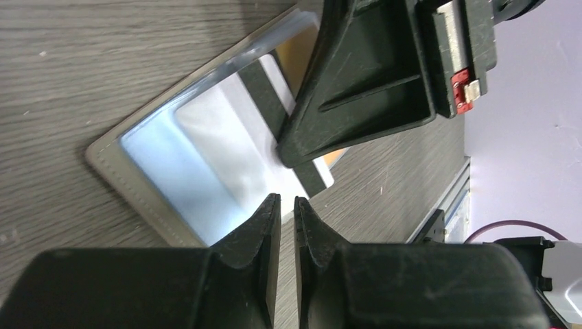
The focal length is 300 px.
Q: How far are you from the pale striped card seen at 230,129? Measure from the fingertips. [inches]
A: 1.8
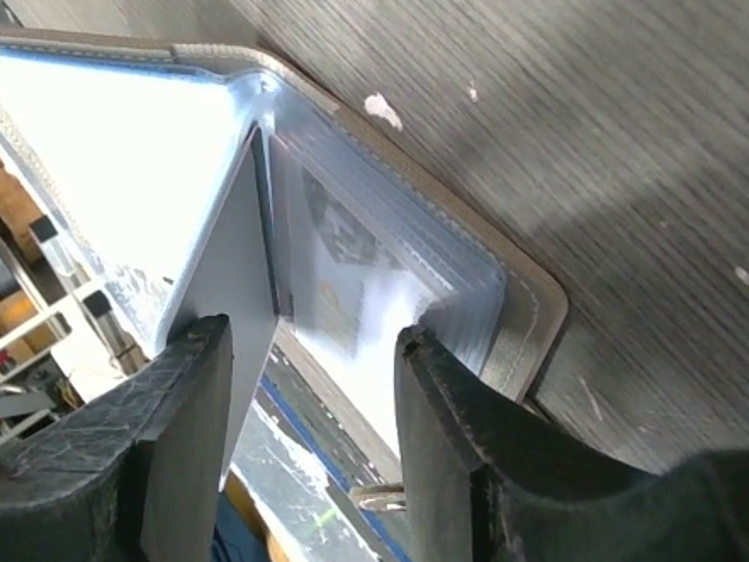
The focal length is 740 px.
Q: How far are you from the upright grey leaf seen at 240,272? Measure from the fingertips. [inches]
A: 1.1
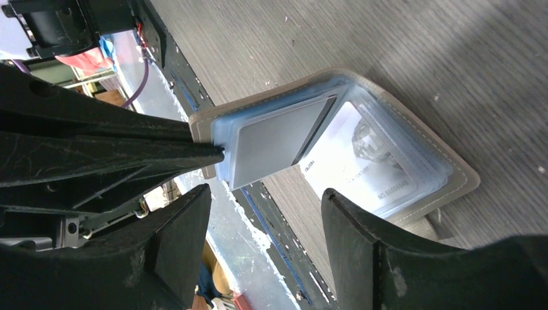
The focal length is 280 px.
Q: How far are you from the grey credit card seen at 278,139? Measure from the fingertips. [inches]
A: 1.2
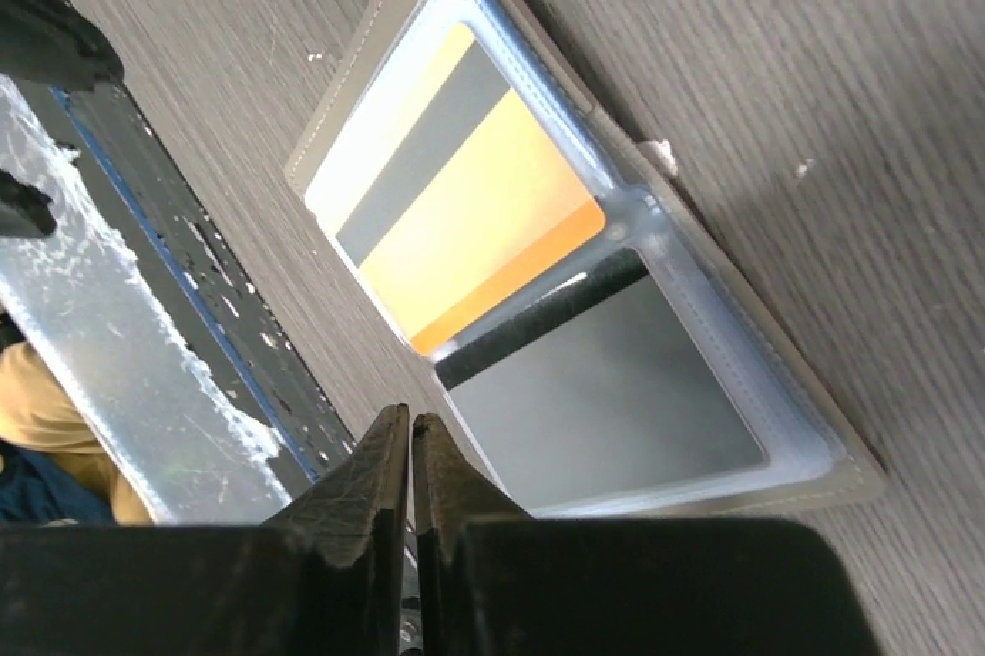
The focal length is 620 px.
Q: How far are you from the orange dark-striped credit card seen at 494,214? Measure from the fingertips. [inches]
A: 2.1
